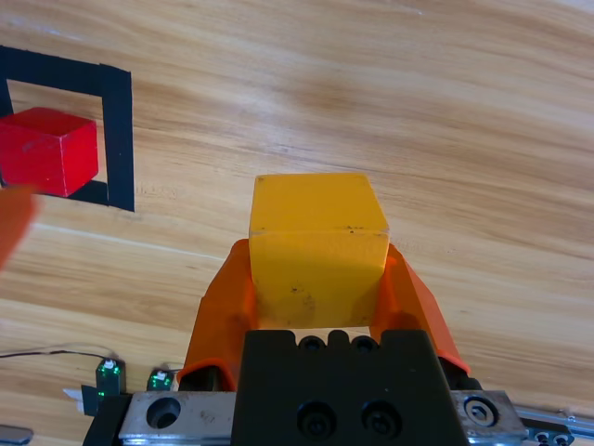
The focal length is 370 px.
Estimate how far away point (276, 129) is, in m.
0.243
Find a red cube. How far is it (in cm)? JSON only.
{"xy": [48, 146], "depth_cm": 21.5}
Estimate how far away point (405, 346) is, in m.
0.079
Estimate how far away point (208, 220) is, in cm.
28.0
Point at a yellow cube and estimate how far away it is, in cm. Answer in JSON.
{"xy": [318, 225], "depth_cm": 11.2}
